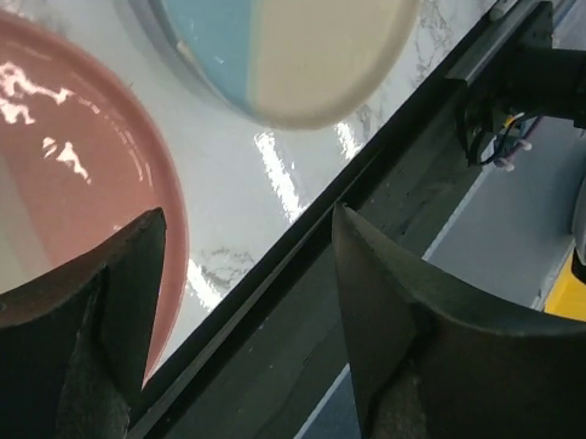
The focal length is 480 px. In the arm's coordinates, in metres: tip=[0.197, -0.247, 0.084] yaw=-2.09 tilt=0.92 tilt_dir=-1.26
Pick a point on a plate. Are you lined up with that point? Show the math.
Plate: at (6, 154)
Spot straight below the gripper: (133, 171)
Offset right in the image ≈ -0.048 m
Offset up in the image ≈ 0.015 m
Image right, in the arm's axes = (cos(yaw), sin(yaw)) = (cos(-2.09), sin(-2.09)) = (-0.496, -0.868)
Image up, in the arm's axes = (-sin(yaw), cos(yaw)) = (0.868, -0.496)
Move = offset right × image right + offset up × image up = -0.048 × (-0.496, -0.868) + 0.015 × (0.868, -0.496) = (0.037, 0.034) m
Goal = tip + move = (0.197, -0.247) + (0.037, 0.034) = (0.234, -0.213) m
Distance to move = √(0.037² + 0.034²) = 0.050 m
Lined up (within 0.02 m)? 0.050 ≥ 0.02, so no
